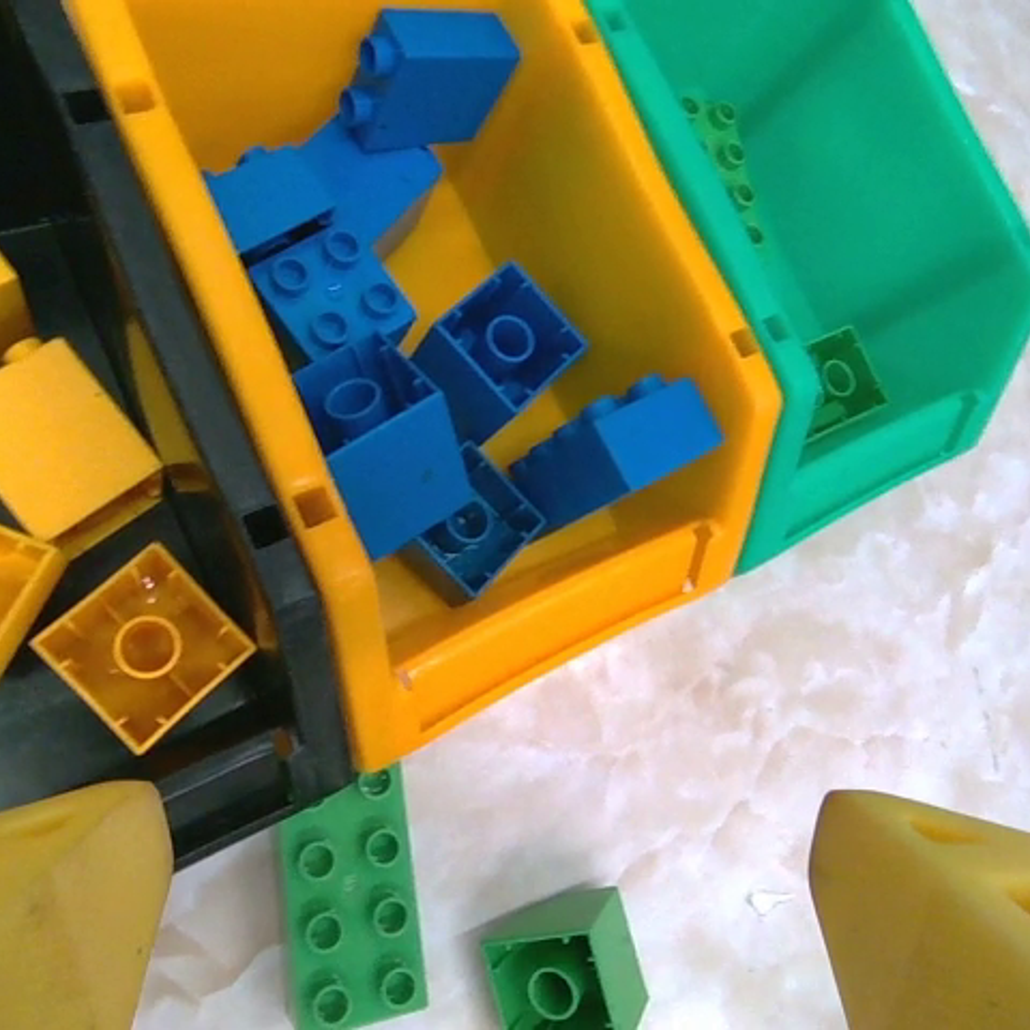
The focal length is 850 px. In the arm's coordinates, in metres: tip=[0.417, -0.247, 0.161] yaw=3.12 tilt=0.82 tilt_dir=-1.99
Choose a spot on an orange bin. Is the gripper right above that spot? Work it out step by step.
Orange bin: at (556, 192)
Going straight down, the gripper lands at: (311, 798)
Offset right in the picture ≈ 0.055 m
Offset up in the picture ≈ 0.160 m
Picture right, in the arm's axes = (cos(yaw), sin(yaw)) = (cos(3.12), sin(3.12)) = (-1.000, 0.022)
Picture up, in the arm's axes = (-sin(yaw), cos(yaw)) = (-0.022, -1.000)
Move = offset right × picture right + offset up × picture up = 0.055 × (-1.000, 0.022) + 0.160 × (-0.022, -1.000) = (-0.059, -0.159) m
New position = tip + move = (0.417, -0.247) + (-0.059, -0.159) = (0.358, -0.406) m
Distance to move = √((-0.059)² + (-0.159)²) = 0.170 m
Lined up (within 0.02 m)? 0.170 ≥ 0.02, so no
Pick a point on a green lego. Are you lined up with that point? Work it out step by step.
Green lego: at (563, 964)
Going straight down, the gripper lands at: (311, 798)
Offset right in the picture ≈ 0.072 m
Offset up in the picture ≈ -0.041 m
Picture right, in the arm's axes = (cos(yaw), sin(yaw)) = (cos(3.12), sin(3.12)) = (-1.000, 0.022)
Picture up, in the arm's axes = (-sin(yaw), cos(yaw)) = (-0.022, -1.000)
Move = offset right × picture right + offset up × picture up = 0.072 × (-1.000, 0.022) + (-0.041) × (-0.022, -1.000) = (-0.071, 0.043) m
New position = tip + move = (0.417, -0.247) + (-0.071, 0.043) = (0.346, -0.204) m
Distance to move = √((-0.071)² + 0.043²) = 0.083 m
Lined up (within 0.02 m)? 0.083 ≥ 0.02, so no
